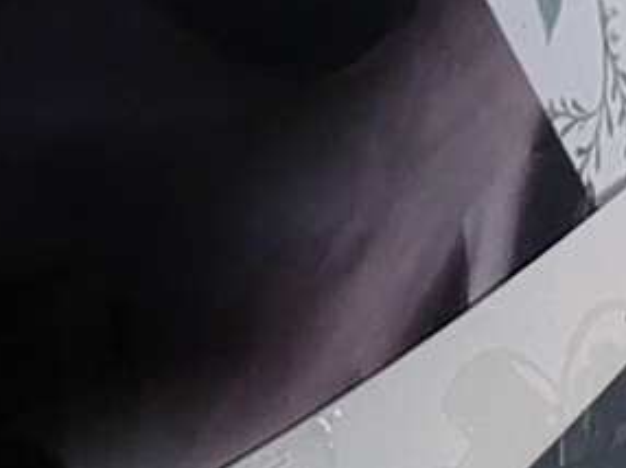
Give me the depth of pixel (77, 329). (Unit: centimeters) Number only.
9.6
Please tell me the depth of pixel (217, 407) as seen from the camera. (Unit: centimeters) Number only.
11.3
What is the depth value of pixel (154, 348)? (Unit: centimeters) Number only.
10.5
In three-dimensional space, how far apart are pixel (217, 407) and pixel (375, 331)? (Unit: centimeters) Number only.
3.4
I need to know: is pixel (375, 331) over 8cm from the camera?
yep
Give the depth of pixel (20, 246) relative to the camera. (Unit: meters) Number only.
0.090
